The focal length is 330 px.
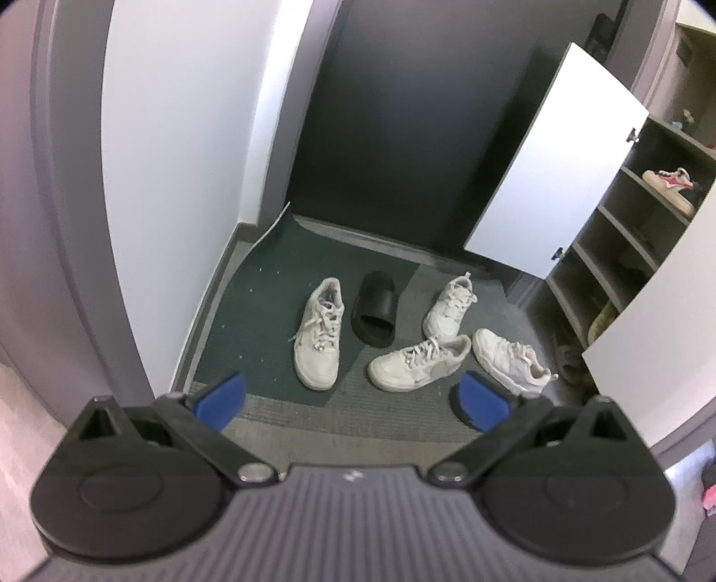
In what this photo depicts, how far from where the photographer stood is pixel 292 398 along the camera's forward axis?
68.1 centimetres

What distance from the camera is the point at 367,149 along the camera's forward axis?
1.013 meters

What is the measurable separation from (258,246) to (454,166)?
709mm

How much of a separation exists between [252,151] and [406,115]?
49.5 centimetres

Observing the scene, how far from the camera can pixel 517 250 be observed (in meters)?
1.043

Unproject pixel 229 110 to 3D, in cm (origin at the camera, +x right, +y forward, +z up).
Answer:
(-23.1, 51.1, 34.7)

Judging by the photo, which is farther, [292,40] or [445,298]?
[445,298]

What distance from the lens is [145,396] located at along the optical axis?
37.3 cm

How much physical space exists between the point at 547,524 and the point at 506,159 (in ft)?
4.060

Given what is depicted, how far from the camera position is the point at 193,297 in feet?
2.051

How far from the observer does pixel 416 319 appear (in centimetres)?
98.6

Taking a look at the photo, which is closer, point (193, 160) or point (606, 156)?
point (193, 160)

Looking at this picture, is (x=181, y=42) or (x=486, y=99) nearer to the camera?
(x=181, y=42)

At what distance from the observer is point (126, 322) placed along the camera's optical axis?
295 millimetres

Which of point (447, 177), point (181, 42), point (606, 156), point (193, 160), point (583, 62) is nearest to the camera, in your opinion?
point (181, 42)

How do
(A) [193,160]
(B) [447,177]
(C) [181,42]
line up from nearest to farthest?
(C) [181,42], (A) [193,160], (B) [447,177]

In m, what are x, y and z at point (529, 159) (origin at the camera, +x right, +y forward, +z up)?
(0.515, 0.818, 0.409)

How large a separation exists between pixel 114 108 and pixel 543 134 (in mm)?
990

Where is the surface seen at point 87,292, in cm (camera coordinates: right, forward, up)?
(-21.8, 20.5, 0.5)

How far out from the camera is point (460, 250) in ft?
4.261

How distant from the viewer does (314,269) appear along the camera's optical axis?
0.995 meters

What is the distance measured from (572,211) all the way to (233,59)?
1.072 metres

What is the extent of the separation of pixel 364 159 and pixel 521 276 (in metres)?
0.724
